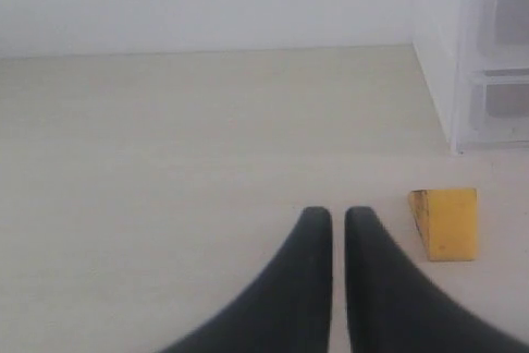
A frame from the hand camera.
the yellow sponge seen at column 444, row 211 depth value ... 0.36 meters
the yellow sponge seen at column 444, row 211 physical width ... 0.04 meters
